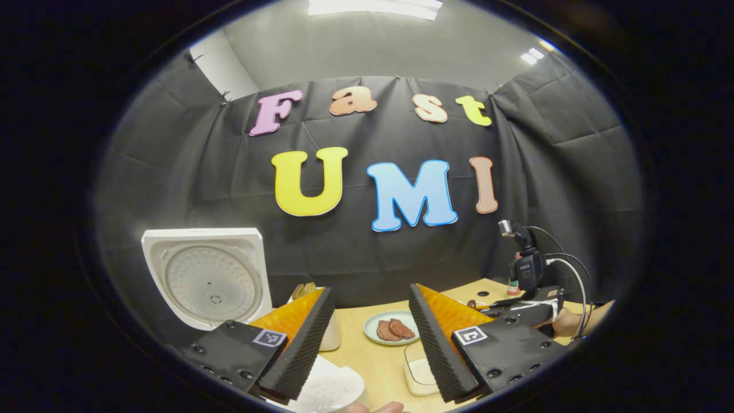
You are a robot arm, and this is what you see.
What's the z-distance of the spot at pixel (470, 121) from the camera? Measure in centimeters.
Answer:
80.3cm
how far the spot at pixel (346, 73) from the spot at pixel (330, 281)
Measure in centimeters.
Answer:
236.7cm
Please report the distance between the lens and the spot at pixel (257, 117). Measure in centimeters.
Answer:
76.9cm
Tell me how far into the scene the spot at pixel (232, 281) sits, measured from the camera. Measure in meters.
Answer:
0.256m
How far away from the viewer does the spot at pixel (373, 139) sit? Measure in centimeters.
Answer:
80.1cm
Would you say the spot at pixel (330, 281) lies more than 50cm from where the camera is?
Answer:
yep
